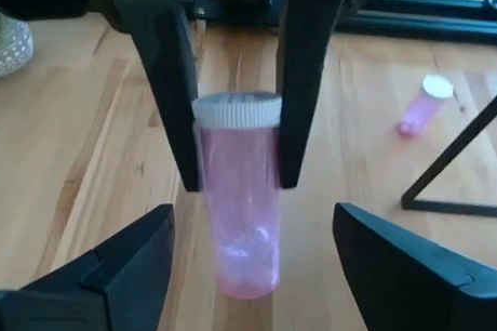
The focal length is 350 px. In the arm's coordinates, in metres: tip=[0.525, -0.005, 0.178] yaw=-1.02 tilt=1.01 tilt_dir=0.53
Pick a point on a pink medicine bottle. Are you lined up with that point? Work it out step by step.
Pink medicine bottle: pixel (237, 206)
Going straight down, the gripper lands at: (255, 243)
Gap right in the image ≈ -0.007 m
Gap up in the image ≈ 0.008 m
Image right, in the arm's axes = (cos(yaw), sin(yaw)) = (cos(-1.02), sin(-1.02)) = (0.523, -0.852)
Image up, in the arm's axes = (-sin(yaw), cos(yaw)) = (0.852, 0.523)
Move = gap right * image right + gap up * image up = -0.007 * (0.523, -0.852) + 0.008 * (0.852, 0.523) = (0.003, 0.010) m
Goal = tip + move = (0.525, -0.005) + (0.003, 0.010) = (0.528, 0.005) m
Length of the move = sqrt(0.003^2 + 0.010^2) = 0.010 m
Lined up (within 0.02 m)? 0.010 < 0.02, so yes
